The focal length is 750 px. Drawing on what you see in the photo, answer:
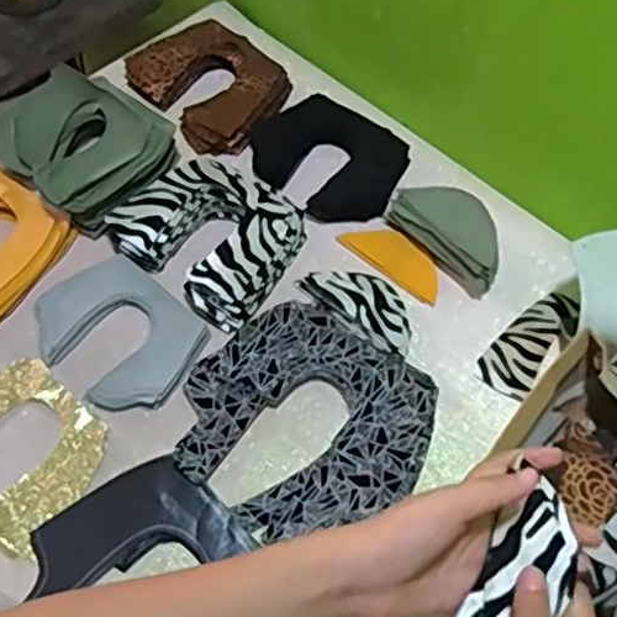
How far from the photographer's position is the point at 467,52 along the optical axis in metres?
0.694

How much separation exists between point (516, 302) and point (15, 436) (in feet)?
1.512

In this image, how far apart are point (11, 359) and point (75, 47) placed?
1.434ft

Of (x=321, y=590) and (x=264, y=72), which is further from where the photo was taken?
(x=264, y=72)

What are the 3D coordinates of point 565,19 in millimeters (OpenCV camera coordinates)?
(208, -234, 603)

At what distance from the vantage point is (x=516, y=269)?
2.370ft

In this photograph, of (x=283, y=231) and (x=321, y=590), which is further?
(x=283, y=231)

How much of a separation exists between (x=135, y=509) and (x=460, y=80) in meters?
0.494

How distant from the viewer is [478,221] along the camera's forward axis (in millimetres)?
690

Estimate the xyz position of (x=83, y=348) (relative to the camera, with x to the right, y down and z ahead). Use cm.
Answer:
(-20.4, 3.6, 67.2)

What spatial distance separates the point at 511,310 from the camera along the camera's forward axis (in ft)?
2.279

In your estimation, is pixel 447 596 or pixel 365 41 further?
pixel 365 41

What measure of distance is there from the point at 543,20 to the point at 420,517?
0.435 meters

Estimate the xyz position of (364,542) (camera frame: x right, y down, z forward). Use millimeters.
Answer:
(29, 121, 392)

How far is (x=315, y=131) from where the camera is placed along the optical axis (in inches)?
31.34

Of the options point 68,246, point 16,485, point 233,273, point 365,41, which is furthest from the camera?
point 365,41

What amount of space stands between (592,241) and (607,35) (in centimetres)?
16.3

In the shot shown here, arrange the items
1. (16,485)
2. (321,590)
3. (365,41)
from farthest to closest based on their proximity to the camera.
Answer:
(365,41) → (16,485) → (321,590)

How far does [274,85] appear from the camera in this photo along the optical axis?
0.821m

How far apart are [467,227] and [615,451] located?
0.753 feet

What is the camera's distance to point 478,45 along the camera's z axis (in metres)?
0.682

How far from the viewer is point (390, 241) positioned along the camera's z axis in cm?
73.5

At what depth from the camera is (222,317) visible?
0.672m
